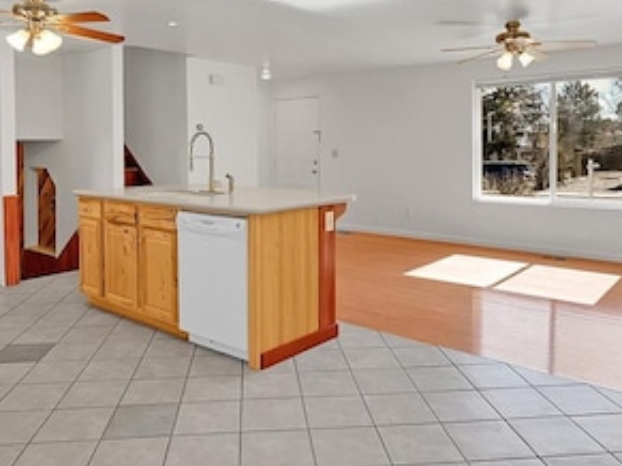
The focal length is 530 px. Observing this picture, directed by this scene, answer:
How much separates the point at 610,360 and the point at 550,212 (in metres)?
3.33

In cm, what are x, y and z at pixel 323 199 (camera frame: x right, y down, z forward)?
(8, -24, 355)

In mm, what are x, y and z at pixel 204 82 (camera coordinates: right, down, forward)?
(-1372, -1952, 6558)

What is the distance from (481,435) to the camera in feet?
8.64

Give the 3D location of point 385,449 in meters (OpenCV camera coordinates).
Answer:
(0.32, 0.92, 2.50)

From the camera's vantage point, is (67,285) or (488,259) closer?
(67,285)

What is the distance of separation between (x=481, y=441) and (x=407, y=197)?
531 centimetres

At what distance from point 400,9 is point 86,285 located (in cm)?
340

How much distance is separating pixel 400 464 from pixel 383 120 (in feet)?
19.4

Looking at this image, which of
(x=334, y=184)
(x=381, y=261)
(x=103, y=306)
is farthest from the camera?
(x=334, y=184)

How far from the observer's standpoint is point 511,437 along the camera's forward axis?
2617mm

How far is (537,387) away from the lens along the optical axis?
3116 mm

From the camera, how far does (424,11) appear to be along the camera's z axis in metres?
4.16

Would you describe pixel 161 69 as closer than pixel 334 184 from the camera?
Yes

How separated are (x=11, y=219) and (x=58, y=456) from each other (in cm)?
340

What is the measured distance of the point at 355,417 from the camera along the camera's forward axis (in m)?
2.78

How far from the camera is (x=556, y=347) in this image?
3708 mm

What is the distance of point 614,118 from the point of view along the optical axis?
6.02m

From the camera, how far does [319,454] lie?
8.06 ft

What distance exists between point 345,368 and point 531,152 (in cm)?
455

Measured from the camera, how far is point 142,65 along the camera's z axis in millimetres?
6862

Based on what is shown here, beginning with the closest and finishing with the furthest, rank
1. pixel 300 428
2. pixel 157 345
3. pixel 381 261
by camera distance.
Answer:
pixel 300 428, pixel 157 345, pixel 381 261

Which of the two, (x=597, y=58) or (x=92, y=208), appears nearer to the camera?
(x=92, y=208)
